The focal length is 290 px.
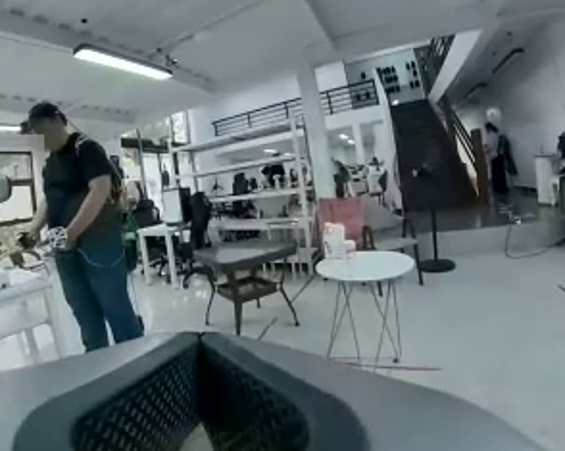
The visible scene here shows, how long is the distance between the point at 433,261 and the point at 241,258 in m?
2.307

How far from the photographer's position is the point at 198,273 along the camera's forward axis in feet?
12.853

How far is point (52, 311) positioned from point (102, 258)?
0.416 meters

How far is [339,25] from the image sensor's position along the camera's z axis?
3.231 meters

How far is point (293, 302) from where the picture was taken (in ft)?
9.300

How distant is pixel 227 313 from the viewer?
264.6cm

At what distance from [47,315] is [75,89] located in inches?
145.06

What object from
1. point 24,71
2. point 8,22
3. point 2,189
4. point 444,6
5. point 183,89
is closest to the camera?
point 2,189

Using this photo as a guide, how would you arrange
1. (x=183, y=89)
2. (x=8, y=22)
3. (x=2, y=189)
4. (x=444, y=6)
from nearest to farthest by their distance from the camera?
1. (x=2, y=189)
2. (x=8, y=22)
3. (x=444, y=6)
4. (x=183, y=89)

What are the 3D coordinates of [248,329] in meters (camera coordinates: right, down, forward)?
(-0.249, 0.852, 2.353)

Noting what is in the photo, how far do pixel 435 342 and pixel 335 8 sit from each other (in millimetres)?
3262

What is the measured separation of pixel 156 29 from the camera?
96.73 inches

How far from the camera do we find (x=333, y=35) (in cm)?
347.3

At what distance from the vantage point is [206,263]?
216.4 centimetres

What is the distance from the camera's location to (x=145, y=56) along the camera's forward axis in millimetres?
2934

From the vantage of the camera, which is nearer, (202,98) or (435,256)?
(435,256)

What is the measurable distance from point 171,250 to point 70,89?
114.76 inches

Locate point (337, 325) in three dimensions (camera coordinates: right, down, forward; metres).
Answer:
(0.445, 0.781, 2.333)

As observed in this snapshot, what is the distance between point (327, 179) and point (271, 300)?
1.754m

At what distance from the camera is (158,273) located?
13.556 ft

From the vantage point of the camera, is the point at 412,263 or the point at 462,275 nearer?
the point at 412,263

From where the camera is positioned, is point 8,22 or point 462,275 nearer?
point 8,22

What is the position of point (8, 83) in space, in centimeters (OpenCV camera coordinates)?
(-347.0, -184.9, 242.5)
